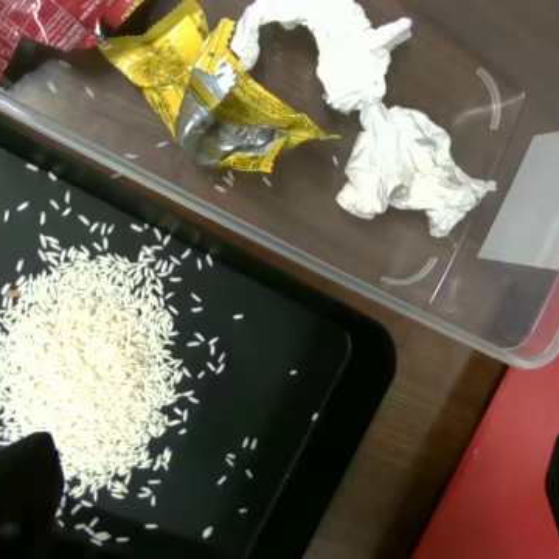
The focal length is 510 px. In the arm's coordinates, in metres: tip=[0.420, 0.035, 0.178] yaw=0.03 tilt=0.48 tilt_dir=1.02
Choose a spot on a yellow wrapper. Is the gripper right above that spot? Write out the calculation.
Yellow wrapper: pixel (233, 124)
Spot straight below the gripper: (210, 323)
Offset right in the image ≈ 0.008 m
Offset up in the image ≈ 0.102 m
Image right, in the arm's axes = (cos(yaw), sin(yaw)) = (cos(0.03), sin(0.03)) = (1.000, 0.030)
Image up, in the arm's axes = (-sin(yaw), cos(yaw)) = (-0.030, 1.000)
Move = offset right * image right + offset up * image up = 0.008 * (1.000, 0.030) + 0.102 * (-0.030, 1.000) = (0.005, 0.102) m
Target = tip + move = (0.420, 0.035) + (0.005, 0.102) = (0.425, 0.137) m
Distance to move = sqrt(0.005^2 + 0.102^2) = 0.102 m
Lined up (within 0.02 m)? 0.102 >= 0.02, so no
